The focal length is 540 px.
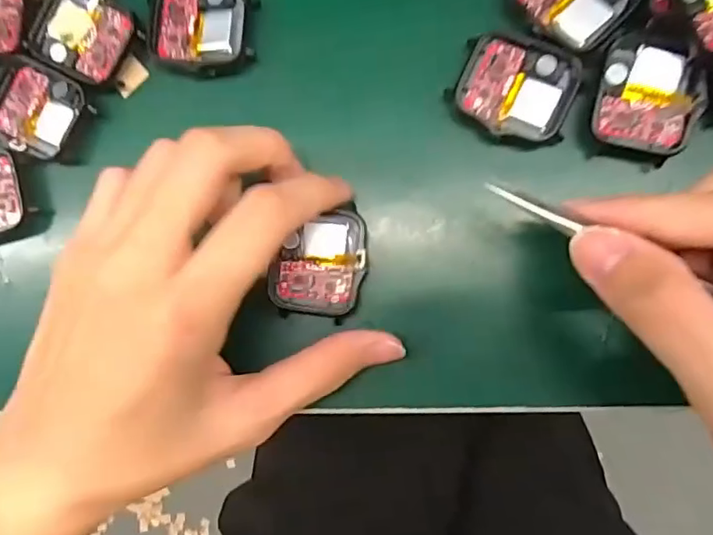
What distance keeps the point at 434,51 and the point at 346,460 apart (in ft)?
0.937

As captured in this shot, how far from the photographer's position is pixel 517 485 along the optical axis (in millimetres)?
372

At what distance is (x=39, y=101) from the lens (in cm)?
23.1

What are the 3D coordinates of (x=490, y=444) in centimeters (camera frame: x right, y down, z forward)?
(9.2, 12.2, 38.2)

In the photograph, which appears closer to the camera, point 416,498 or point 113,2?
point 113,2

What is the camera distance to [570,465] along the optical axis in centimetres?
36.7

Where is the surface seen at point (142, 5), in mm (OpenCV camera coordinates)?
(-92, -113, 228)

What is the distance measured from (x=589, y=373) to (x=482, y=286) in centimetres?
5.3

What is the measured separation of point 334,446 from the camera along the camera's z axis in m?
0.398

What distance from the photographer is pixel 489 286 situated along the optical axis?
0.234 meters

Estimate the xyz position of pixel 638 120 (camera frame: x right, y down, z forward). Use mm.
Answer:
(108, -56, 216)

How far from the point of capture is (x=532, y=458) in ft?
1.218

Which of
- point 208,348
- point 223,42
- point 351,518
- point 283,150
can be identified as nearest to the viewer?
point 208,348

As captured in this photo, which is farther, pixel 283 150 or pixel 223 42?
pixel 223 42

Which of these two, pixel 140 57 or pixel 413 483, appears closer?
pixel 140 57

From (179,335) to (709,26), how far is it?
0.217m

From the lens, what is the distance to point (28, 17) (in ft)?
0.753

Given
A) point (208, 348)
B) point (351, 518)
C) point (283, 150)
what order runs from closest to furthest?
point (208, 348), point (283, 150), point (351, 518)

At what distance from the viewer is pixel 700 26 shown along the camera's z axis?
0.680 ft

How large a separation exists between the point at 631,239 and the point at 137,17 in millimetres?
210

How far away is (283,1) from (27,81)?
0.388ft

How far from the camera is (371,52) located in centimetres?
24.1

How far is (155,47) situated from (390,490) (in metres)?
0.320
